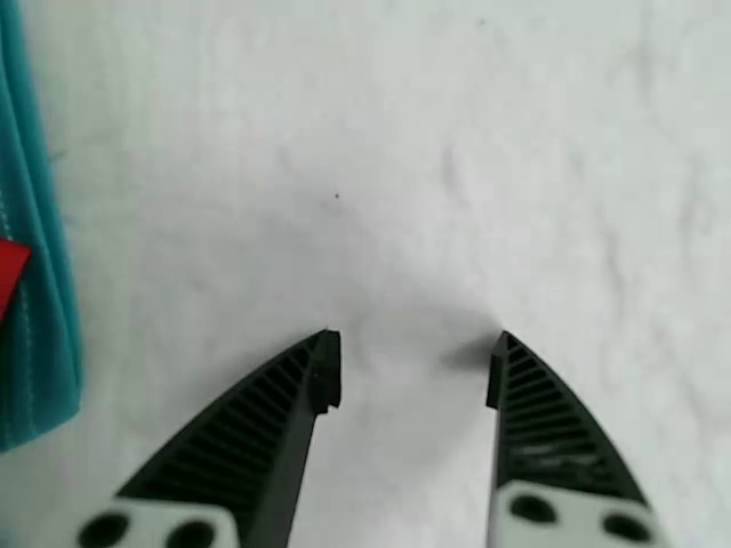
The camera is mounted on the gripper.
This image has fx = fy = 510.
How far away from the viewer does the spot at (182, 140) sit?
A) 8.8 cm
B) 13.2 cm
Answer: B
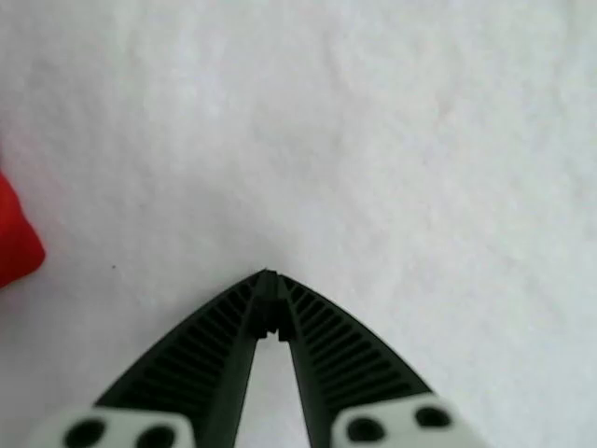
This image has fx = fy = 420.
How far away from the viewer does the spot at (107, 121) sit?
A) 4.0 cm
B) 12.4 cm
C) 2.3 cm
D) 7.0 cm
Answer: B
